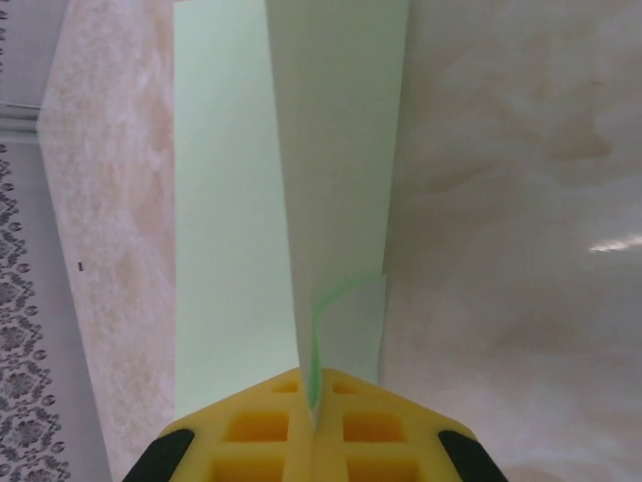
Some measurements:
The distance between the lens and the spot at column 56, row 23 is 409 mm.
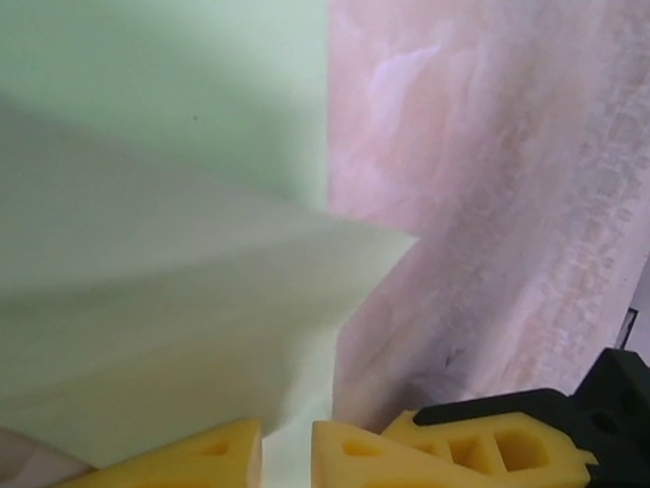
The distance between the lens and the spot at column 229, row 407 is 85 mm.
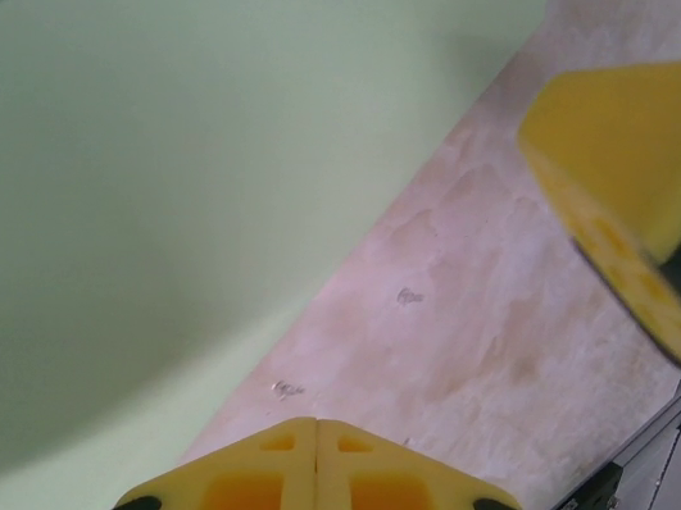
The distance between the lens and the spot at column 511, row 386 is 253 mm.
